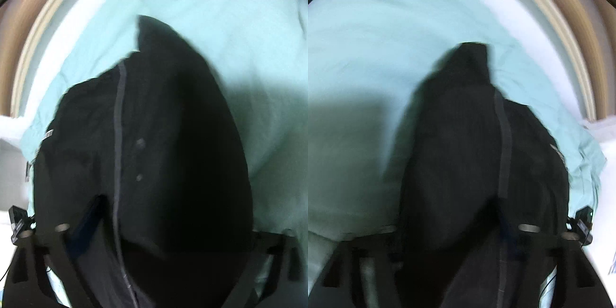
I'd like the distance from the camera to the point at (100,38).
9 in.
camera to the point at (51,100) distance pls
15 in.
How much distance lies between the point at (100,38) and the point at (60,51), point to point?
14 in.
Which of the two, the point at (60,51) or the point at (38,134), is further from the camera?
The point at (38,134).
